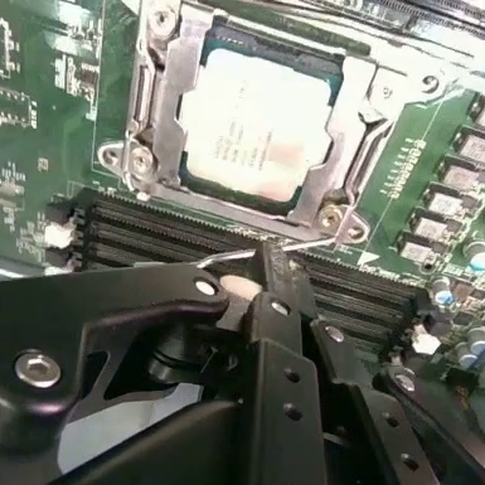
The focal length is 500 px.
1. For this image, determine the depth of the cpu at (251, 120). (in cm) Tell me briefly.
From the lens, the cpu at (251, 120) is about 16.0 cm away.
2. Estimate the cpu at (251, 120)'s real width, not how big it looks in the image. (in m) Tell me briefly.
The cpu at (251, 120) is roughly 0.048 m across.
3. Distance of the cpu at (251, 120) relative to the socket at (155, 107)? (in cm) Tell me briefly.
distance from the socket at (155, 107) to the cpu at (251, 120) is roughly 3.2 cm
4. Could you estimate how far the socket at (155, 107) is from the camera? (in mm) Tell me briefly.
The depth of the socket at (155, 107) is 163 mm.
